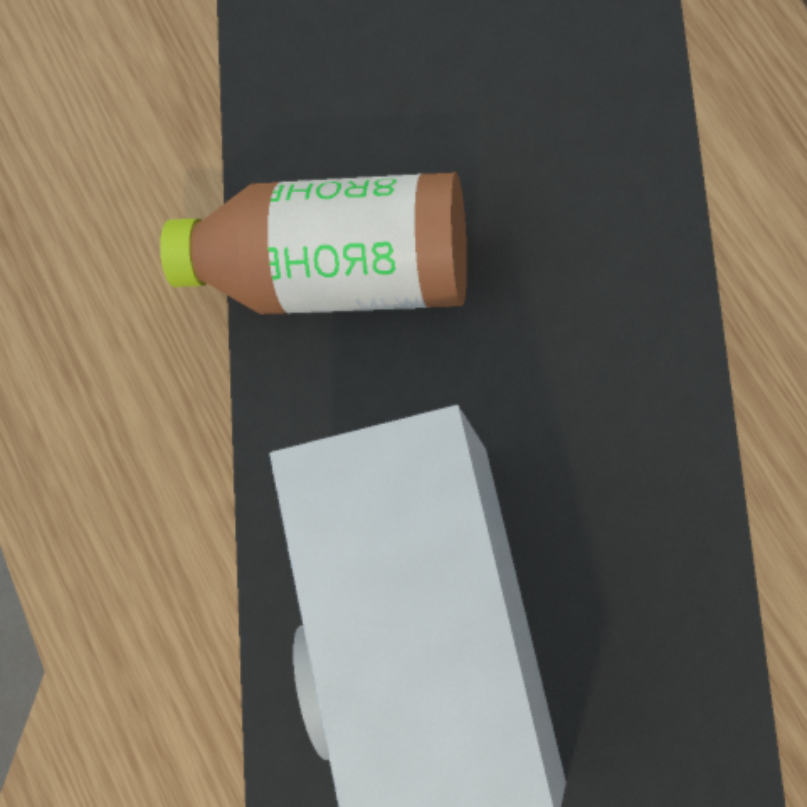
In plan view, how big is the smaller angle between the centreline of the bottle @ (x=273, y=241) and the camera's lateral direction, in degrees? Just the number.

0

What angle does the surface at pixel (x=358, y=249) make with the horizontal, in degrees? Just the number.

24

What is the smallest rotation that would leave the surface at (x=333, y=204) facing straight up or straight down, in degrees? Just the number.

18

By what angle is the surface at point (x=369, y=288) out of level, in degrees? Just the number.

61

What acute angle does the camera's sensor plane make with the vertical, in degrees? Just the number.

75

